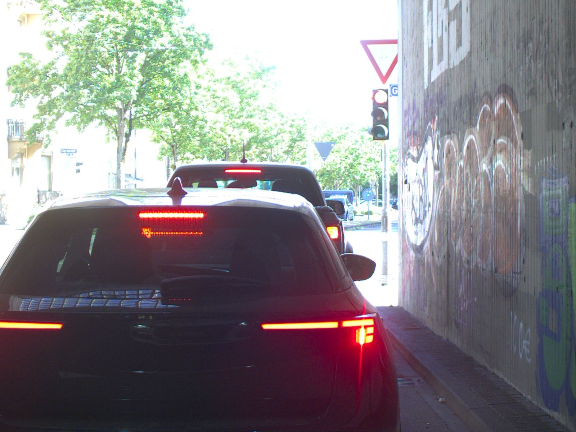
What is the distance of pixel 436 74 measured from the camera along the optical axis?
13.4m

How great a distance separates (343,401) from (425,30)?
10368 mm

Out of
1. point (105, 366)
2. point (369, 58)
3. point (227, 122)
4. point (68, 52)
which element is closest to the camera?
point (105, 366)

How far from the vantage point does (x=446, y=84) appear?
12.7 m

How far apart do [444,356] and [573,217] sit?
12.2ft

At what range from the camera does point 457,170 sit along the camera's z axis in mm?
11906

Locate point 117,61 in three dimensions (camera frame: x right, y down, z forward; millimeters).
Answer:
(-7985, -7186, 57854)

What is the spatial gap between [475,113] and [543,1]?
2733mm

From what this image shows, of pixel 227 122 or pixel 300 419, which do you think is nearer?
pixel 300 419

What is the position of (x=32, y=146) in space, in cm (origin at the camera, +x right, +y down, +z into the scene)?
(-1284, -347, 6192)

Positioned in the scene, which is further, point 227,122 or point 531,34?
point 227,122

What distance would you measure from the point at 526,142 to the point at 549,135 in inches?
28.0

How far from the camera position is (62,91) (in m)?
55.5

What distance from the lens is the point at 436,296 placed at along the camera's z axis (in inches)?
528

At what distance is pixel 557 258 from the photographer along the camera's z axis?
7.88 metres

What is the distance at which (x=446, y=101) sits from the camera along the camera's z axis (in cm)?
1279

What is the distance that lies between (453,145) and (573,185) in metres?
4.87

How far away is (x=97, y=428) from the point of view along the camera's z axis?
424 cm

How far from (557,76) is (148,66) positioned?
46.9 metres

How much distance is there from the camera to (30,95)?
55301 millimetres

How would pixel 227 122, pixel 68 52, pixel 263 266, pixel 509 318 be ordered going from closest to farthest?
pixel 263 266, pixel 509 318, pixel 68 52, pixel 227 122

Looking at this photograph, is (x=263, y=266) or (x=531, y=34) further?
(x=531, y=34)

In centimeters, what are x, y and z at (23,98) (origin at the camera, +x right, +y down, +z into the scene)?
(-1187, -522, 5528)
